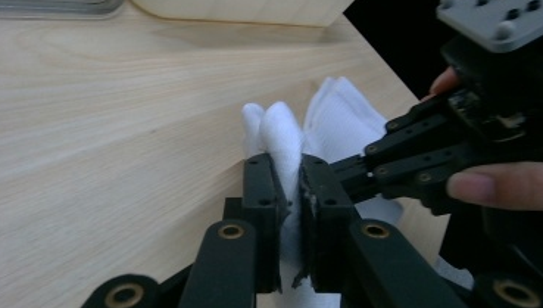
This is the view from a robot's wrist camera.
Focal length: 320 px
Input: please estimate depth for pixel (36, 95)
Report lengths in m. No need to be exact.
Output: 0.14
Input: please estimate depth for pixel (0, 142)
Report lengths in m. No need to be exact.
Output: 0.12
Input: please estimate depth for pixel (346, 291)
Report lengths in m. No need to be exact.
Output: 0.07
